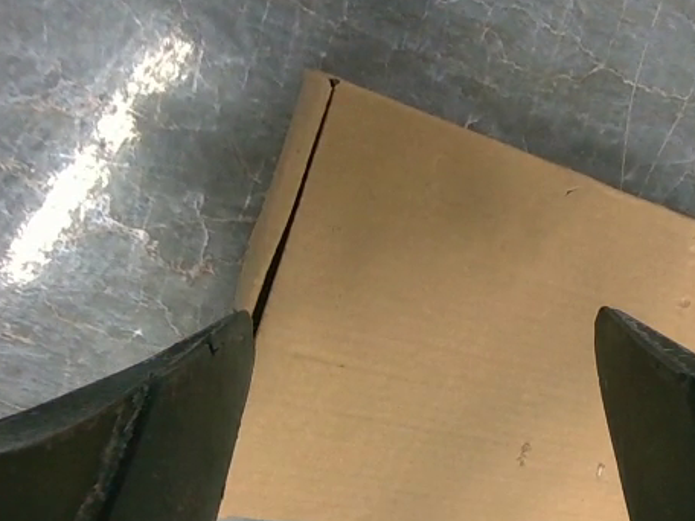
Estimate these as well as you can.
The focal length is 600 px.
How far from the tips of my gripper is the cardboard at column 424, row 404, in mm? Just the number.
=> 40
